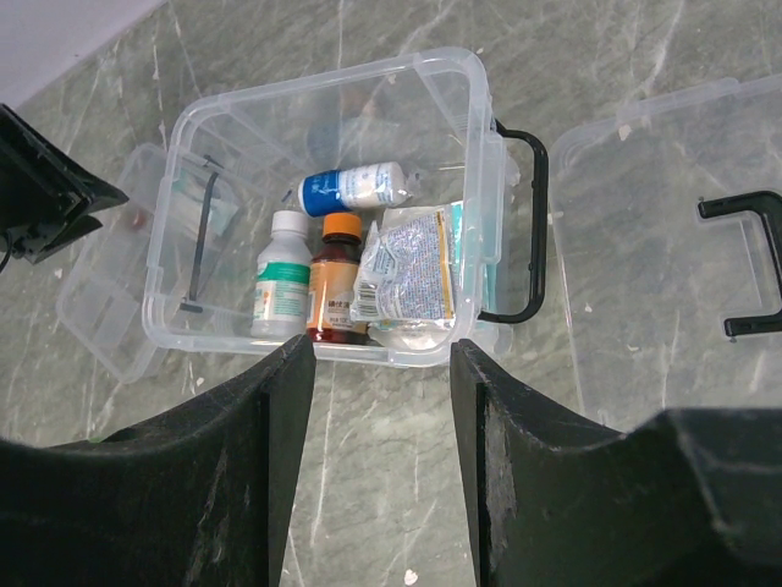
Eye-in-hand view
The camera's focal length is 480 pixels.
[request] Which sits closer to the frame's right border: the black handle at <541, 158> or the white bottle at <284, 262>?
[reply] The black handle
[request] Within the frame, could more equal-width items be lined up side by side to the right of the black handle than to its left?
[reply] No
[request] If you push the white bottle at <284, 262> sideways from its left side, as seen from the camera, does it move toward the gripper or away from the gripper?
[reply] Toward the gripper
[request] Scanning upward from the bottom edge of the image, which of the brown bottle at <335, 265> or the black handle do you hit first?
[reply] The brown bottle
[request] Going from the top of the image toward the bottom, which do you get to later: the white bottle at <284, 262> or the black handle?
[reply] The white bottle
